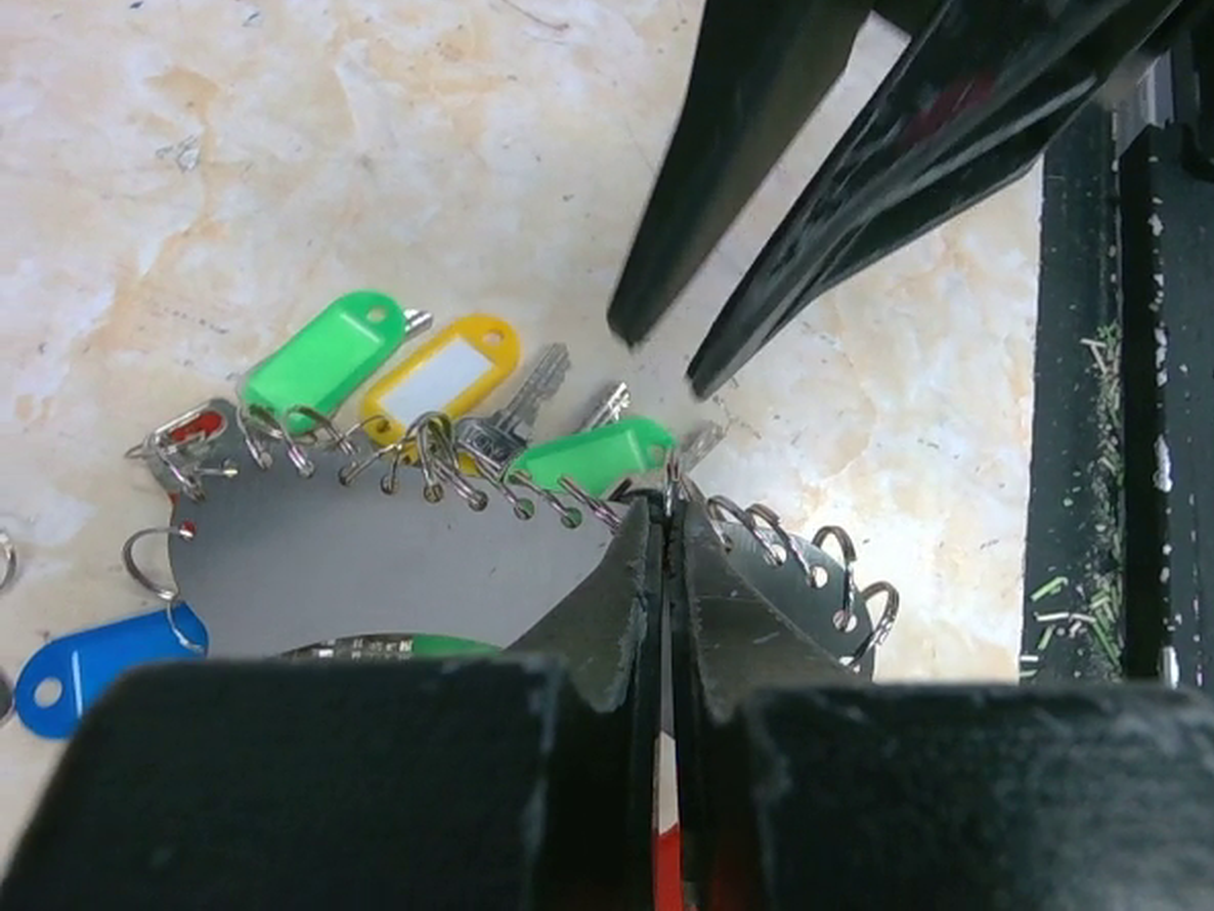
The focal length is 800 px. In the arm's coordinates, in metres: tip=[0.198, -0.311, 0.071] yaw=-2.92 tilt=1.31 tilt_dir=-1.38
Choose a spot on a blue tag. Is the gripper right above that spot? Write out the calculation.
Blue tag: pixel (78, 664)
Spot straight below the gripper: (647, 597)
Gap right in the picture ≈ -0.125 m
Gap up in the picture ≈ -0.022 m
Picture right, in the arm's axes = (cos(yaw), sin(yaw)) = (cos(-2.92), sin(-2.92)) = (-0.976, -0.220)
Picture up, in the arm's axes = (-sin(yaw), cos(yaw)) = (0.220, -0.976)
Move = gap right × picture right + gap up × picture up = -0.125 × (-0.976, -0.220) + (-0.022) × (0.220, -0.976) = (0.117, 0.049) m
Goal = tip + move = (0.198, -0.311) + (0.117, 0.049) = (0.315, -0.262) m
Length of the move = √(0.117² + 0.049²) = 0.127 m
Lined up (within 0.02 m)? 0.127 ≥ 0.02, so no
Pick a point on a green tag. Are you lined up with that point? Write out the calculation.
Green tag: pixel (338, 349)
Spot straight below the gripper: (647, 597)
Gap right in the picture ≈ -0.084 m
Gap up in the picture ≈ 0.060 m
Picture right, in the arm's axes = (cos(yaw), sin(yaw)) = (cos(-2.92), sin(-2.92)) = (-0.976, -0.220)
Picture up, in the arm's axes = (-sin(yaw), cos(yaw)) = (0.220, -0.976)
Move = gap right × picture right + gap up × picture up = -0.084 × (-0.976, -0.220) + 0.060 × (0.220, -0.976) = (0.095, -0.040) m
Goal = tip + move = (0.198, -0.311) + (0.095, -0.040) = (0.293, -0.351) m
Length of the move = √(0.095² + (-0.040)²) = 0.103 m
Lined up (within 0.02 m)? 0.103 ≥ 0.02, so no
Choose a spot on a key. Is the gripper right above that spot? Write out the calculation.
Key: pixel (494, 439)
Spot straight below the gripper: (647, 597)
Gap right in the picture ≈ -0.038 m
Gap up in the picture ≈ 0.030 m
Picture right, in the arm's axes = (cos(yaw), sin(yaw)) = (cos(-2.92), sin(-2.92)) = (-0.976, -0.220)
Picture up, in the arm's axes = (-sin(yaw), cos(yaw)) = (0.220, -0.976)
Move = gap right × picture right + gap up × picture up = -0.038 × (-0.976, -0.220) + 0.030 × (0.220, -0.976) = (0.044, -0.021) m
Goal = tip + move = (0.198, -0.311) + (0.044, -0.021) = (0.242, -0.332) m
Length of the move = √(0.044² + (-0.021)²) = 0.049 m
Lined up (within 0.02 m)? 0.049 ≥ 0.02, so no
